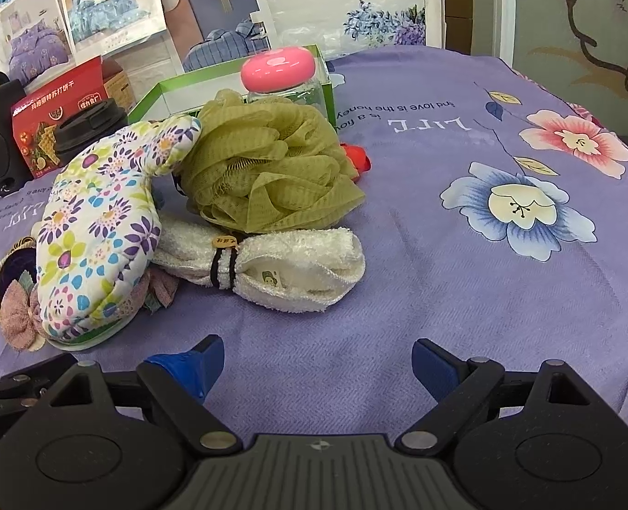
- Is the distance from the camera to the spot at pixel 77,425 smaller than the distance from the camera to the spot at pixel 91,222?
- Yes.
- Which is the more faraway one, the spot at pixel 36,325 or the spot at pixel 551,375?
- The spot at pixel 36,325.
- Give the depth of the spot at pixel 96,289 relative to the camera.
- 13.8 cm.
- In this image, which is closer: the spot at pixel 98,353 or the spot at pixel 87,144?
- The spot at pixel 98,353.
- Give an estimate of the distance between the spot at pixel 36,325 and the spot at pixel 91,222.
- 9.3 cm.
